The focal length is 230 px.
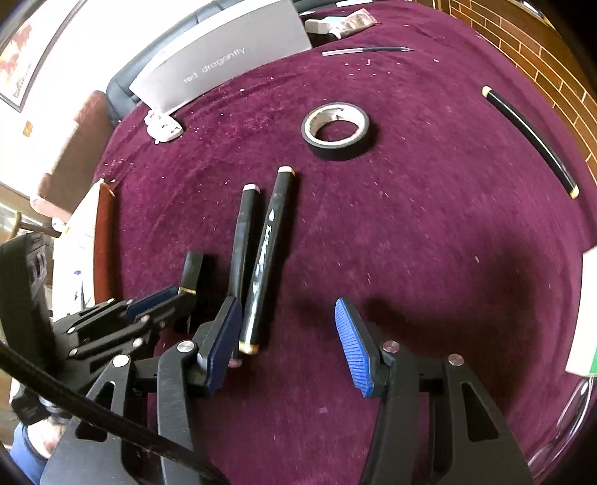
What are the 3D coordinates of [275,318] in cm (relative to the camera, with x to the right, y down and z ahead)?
(-0.9, 5.3, 16.2)

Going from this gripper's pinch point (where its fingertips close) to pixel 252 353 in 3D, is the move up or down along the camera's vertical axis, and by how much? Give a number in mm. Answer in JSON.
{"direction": "down", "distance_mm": 41}

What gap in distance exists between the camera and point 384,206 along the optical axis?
0.155 m

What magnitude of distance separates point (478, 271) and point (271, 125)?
0.763 feet

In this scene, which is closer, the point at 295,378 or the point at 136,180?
the point at 295,378

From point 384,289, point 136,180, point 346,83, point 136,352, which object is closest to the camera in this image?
point 136,352

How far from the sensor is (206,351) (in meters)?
0.073

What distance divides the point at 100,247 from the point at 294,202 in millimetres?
286

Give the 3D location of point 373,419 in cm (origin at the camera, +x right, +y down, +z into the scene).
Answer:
(5.9, 11.8, 11.4)

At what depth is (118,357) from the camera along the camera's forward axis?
0.202 ft

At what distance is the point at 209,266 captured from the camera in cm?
19.7

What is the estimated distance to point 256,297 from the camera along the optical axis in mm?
160

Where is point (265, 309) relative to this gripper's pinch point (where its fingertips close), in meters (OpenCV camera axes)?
(-0.017, 0.012, 0.037)

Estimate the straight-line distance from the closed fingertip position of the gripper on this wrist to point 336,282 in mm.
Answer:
42

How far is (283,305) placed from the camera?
16.2cm

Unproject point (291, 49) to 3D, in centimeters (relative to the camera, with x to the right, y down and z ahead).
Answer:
(0.6, -28.4, 24.5)

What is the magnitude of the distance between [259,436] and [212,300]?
12.4 cm

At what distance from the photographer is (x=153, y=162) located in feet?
0.983

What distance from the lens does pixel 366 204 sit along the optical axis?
16.1cm

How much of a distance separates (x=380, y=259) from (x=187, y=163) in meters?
0.244

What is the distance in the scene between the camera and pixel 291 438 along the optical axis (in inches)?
5.04

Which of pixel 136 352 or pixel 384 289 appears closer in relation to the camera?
pixel 136 352

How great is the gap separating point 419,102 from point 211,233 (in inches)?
9.59

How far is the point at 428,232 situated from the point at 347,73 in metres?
0.207

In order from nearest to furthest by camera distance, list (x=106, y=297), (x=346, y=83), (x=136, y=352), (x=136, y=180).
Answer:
(x=136, y=352), (x=346, y=83), (x=106, y=297), (x=136, y=180)

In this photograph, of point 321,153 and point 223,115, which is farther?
point 223,115

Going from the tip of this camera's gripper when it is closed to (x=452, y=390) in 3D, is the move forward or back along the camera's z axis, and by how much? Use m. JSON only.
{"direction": "back", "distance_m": 0.081}
